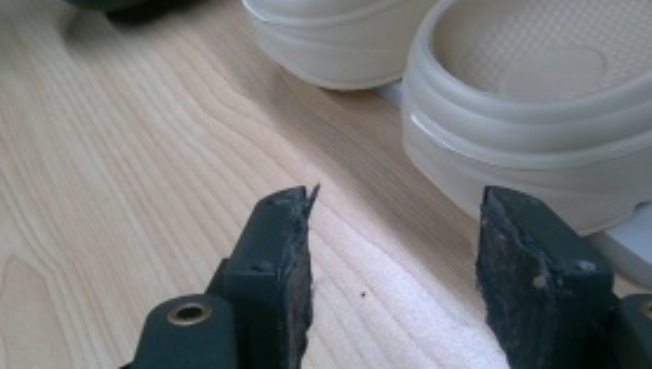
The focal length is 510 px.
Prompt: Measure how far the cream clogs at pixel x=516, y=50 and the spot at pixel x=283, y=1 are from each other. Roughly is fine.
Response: 0.09 metres.

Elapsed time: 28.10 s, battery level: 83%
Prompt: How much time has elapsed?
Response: The elapsed time is 28.10 s.

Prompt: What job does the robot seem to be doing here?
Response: It seems to be reaching in with open jaws to handle one of the items in front of it.

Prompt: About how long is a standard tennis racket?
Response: A standard adult tennis racket is about 27 inches, or 69 cm, long.

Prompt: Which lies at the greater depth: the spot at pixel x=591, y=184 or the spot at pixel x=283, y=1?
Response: The spot at pixel x=283, y=1.

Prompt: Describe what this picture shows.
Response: A dark gripper with two open jaws is over a pale wood-grain surface, near two rounded cream items that look like the heels of clogs, with part of a dark object at the top left.

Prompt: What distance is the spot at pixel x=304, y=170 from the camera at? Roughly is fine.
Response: 0.22 metres.

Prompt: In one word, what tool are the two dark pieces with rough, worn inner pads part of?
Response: Gripper

